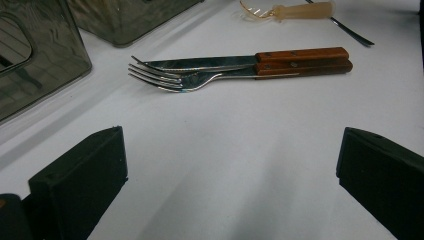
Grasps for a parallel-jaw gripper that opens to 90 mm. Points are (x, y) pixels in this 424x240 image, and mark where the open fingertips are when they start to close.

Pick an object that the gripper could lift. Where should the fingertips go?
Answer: [[248, 52], [264, 87]]

